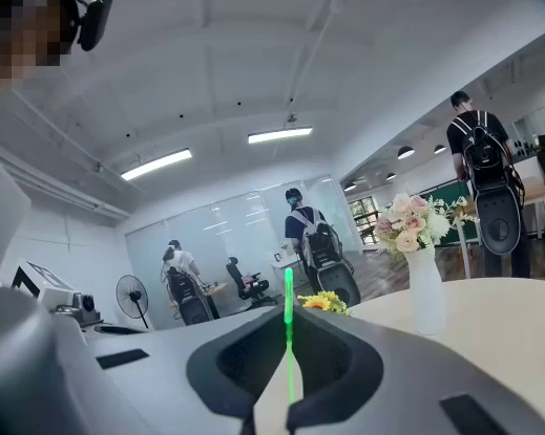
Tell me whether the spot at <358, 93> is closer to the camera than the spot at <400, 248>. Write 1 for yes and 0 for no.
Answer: 0
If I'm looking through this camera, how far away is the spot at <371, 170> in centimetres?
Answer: 385 centimetres from the camera.
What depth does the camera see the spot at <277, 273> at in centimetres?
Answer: Depth: 276 centimetres.
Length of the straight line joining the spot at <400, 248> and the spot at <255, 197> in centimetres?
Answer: About 329 centimetres.
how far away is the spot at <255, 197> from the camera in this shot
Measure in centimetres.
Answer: The depth is 343 centimetres.
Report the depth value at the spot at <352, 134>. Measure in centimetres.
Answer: About 292 centimetres.
